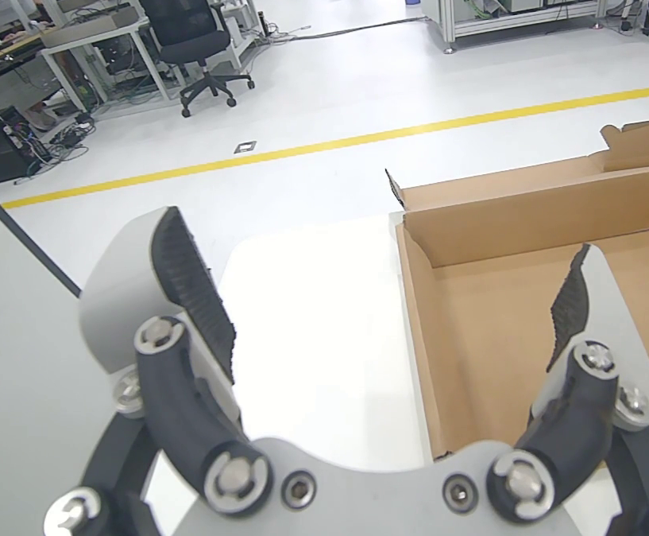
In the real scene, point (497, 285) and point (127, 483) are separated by 13.5 inches, point to point.
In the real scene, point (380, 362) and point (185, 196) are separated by 76.5 inches, point to point.
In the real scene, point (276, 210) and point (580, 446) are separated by 69.4 inches, point to point.
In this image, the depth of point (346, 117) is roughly 88.8 inches.
